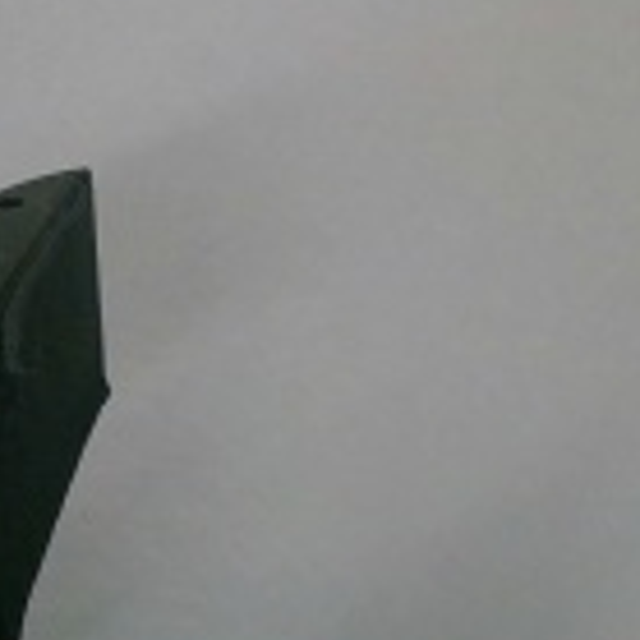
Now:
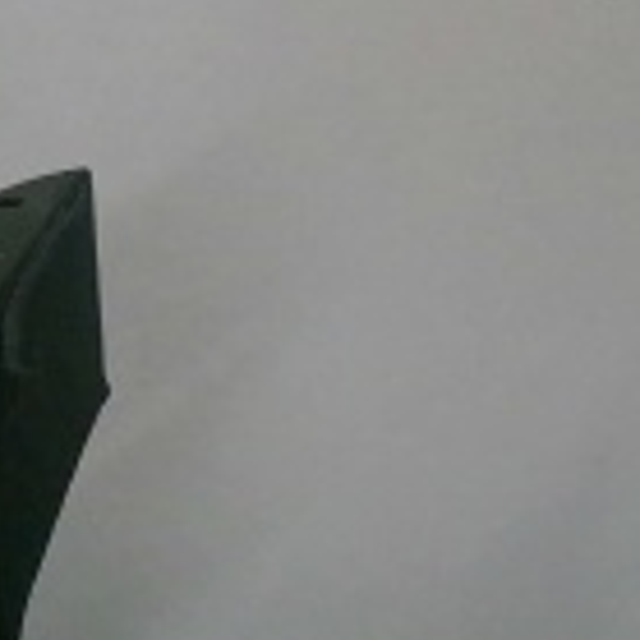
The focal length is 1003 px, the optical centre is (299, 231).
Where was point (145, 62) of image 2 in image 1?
[311, 89]
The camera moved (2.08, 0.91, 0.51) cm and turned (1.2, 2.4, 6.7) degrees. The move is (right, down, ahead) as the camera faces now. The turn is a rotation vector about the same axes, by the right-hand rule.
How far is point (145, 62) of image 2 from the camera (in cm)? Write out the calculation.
In image 1: (311, 89)
Lens distortion: small
With the camera's turn undone = (311, 89) rotated by (-1.2, -2.4, -6.7) degrees = (254, 112)
Disparity in x = 254 - 145 = 109 px
Pixels from centre = 254 - 299 = -45 px
Depth = (focal length * move right - pixels from centre * move ahead) / disparity = (1003 * 2.08 - (-45) * 0.51) / 109 = (2086.24 - (-22.95)) / 109 = 2109.19 / 109 = 19.4 cm
